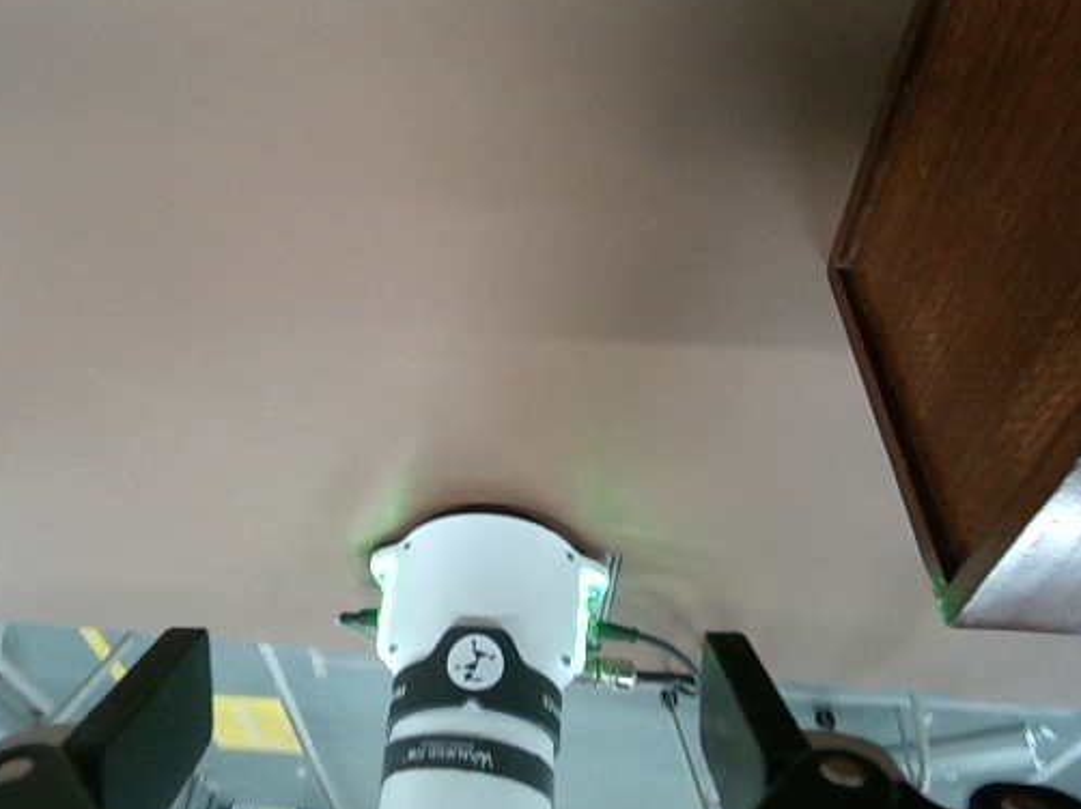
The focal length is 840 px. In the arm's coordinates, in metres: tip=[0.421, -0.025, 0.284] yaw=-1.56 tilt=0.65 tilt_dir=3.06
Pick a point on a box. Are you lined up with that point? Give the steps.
Box: at (1041, 265)
Where the gripper would land if it went straight down: (527, 66)
Gap right in the picture ~ 0.167 m
Gap up in the picture ~ 0.003 m
Picture right, in the arm's axes = (cos(yaw), sin(yaw)) = (cos(-1.56), sin(-1.56)) = (0.011, -1.000)
Picture up, in the arm's axes = (-sin(yaw), cos(yaw)) = (1.000, 0.011)
Move = gap right * picture right + gap up * picture up = 0.167 * (0.011, -1.000) + 0.003 * (1.000, 0.011) = (0.005, -0.167) m
Target = tip + move = (0.421, -0.025) + (0.005, -0.167) = (0.426, -0.192) m
Distance to move = sqrt(0.005**2 + (-0.167)**2) = 0.167 m
Lined up (within 0.02 m)? 0.167 >= 0.02, so no
